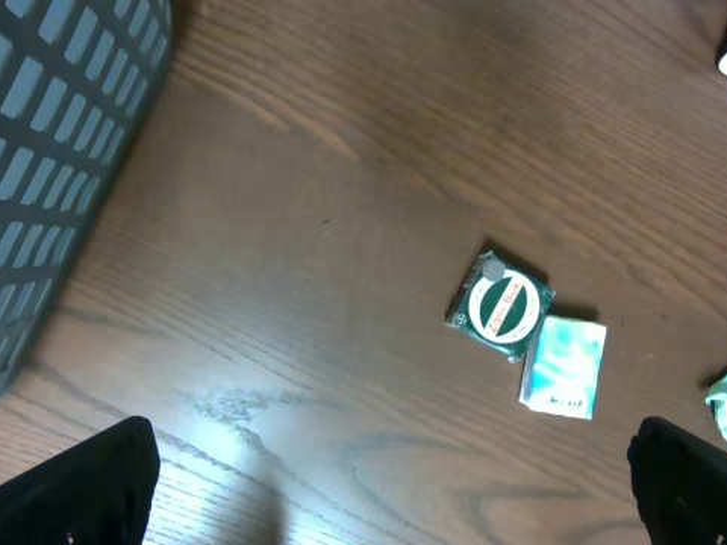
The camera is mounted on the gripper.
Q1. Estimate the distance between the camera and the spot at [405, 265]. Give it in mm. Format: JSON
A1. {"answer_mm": 393}

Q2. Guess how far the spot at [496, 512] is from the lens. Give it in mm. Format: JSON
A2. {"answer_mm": 394}

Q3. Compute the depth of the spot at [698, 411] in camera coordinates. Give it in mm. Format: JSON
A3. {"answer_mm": 405}

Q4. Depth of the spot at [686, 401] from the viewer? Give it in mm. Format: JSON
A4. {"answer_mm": 405}

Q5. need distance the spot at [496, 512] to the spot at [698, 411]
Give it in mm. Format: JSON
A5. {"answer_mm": 197}

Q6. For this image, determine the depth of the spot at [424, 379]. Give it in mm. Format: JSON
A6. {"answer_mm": 392}

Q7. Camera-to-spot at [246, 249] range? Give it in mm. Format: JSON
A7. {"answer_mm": 386}

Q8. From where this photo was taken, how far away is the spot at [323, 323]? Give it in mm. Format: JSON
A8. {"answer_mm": 388}

